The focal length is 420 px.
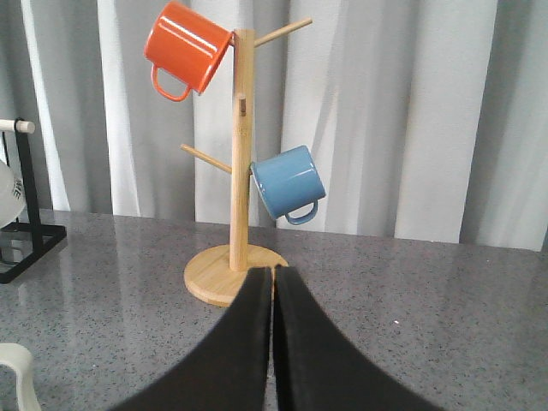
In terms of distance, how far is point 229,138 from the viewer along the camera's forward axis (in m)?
0.652

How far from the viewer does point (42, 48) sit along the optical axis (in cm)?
60.3

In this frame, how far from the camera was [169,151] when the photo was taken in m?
0.681

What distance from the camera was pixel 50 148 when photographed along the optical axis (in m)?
0.653

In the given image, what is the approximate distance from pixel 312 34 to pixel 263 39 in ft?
0.499

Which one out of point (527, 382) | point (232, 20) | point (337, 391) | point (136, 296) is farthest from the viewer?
point (232, 20)

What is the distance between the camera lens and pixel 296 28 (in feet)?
1.406

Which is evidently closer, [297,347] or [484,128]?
[297,347]

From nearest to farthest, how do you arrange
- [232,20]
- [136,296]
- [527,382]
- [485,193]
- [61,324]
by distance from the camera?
1. [527,382]
2. [61,324]
3. [136,296]
4. [232,20]
5. [485,193]

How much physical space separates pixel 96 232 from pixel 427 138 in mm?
499

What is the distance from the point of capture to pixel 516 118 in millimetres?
583

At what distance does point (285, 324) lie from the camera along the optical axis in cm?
8.4

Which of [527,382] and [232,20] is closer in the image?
[527,382]

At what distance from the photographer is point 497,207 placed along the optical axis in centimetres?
63.4

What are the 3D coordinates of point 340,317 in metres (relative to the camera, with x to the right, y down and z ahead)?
(0.070, 0.133, 0.463)

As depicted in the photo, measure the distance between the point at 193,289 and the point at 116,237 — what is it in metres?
0.191

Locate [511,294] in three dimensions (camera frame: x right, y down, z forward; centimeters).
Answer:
(29.1, 12.1, 52.5)

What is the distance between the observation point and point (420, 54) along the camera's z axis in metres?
0.559

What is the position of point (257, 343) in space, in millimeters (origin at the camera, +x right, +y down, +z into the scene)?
(-4, 27, 76)

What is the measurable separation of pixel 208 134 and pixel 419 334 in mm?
415

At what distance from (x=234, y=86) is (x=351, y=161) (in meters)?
0.247

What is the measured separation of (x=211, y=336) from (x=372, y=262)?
0.528 metres

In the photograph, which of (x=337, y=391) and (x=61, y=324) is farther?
(x=61, y=324)
